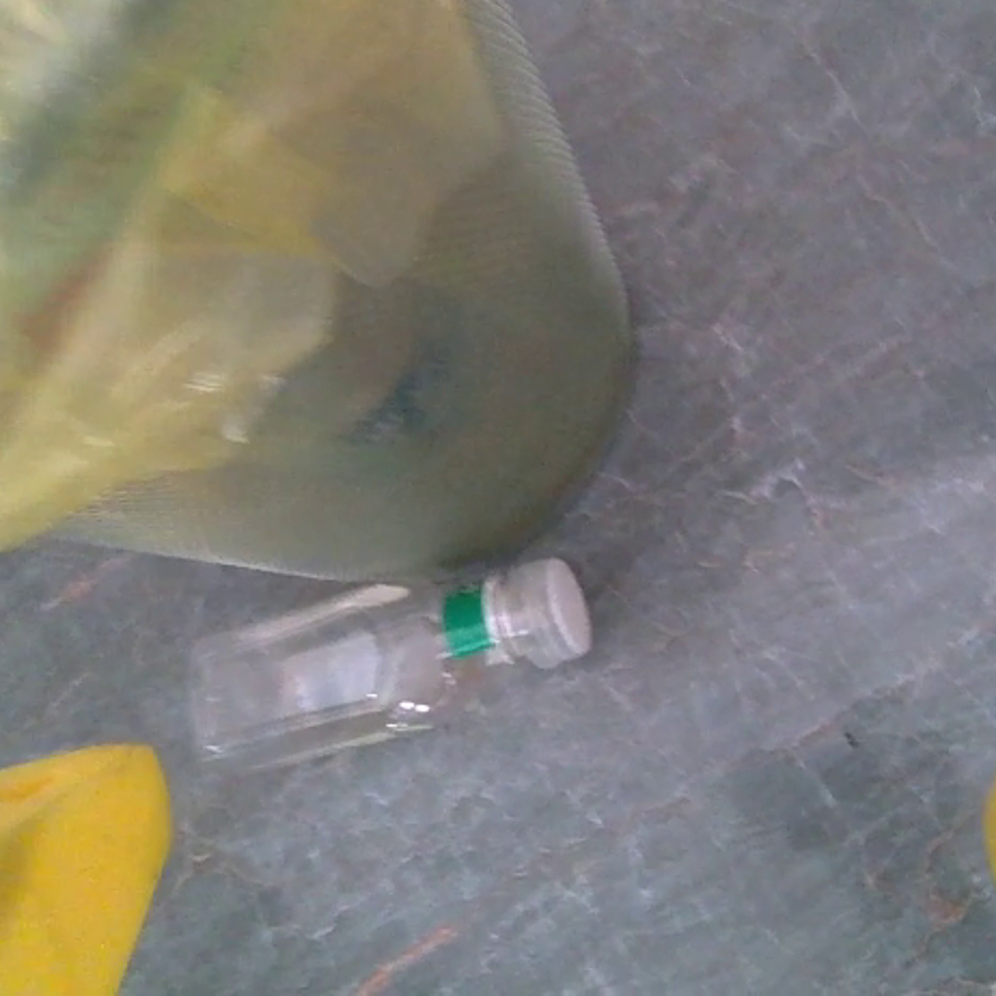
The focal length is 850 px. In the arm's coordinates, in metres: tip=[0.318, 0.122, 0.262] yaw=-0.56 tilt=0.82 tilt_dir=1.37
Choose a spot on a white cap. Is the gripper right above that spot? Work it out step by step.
White cap: pixel (535, 602)
Spot straight below the gripper: (809, 746)
Offset right in the image ≈ -0.090 m
Offset up in the image ≈ 0.052 m
Image right, in the arm's axes = (cos(yaw), sin(yaw)) = (cos(-0.56), sin(-0.56)) = (0.847, -0.531)
Image up, in the arm's axes = (-sin(yaw), cos(yaw)) = (0.531, 0.847)
Move = offset right × image right + offset up × image up = -0.090 × (0.847, -0.531) + 0.052 × (0.531, 0.847) = (-0.049, 0.092) m
New position = tip + move = (0.318, 0.122) + (-0.049, 0.092) = (0.269, 0.214) m
Distance to move = √((-0.049)² + 0.092²) = 0.104 m
Lined up (within 0.02 m)? 0.104 ≥ 0.02, so no
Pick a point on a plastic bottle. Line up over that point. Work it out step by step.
Plastic bottle: pixel (367, 667)
Spot straight below the gripper: (809, 746)
Offset right in the image ≈ -0.158 m
Offset up in the image ≈ 0.031 m
Image right, in the arm's axes = (cos(yaw), sin(yaw)) = (cos(-0.56), sin(-0.56)) = (0.847, -0.531)
Image up, in the arm's axes = (-sin(yaw), cos(yaw)) = (0.531, 0.847)
Move = offset right × image right + offset up × image up = -0.158 × (0.847, -0.531) + 0.031 × (0.531, 0.847) = (-0.117, 0.110) m
New position = tip + move = (0.318, 0.122) + (-0.117, 0.110) = (0.201, 0.232) m
Distance to move = √((-0.117)² + 0.110²) = 0.161 m
Lined up to begin with (within 0.02 m)? 0.161 ≥ 0.02, so no
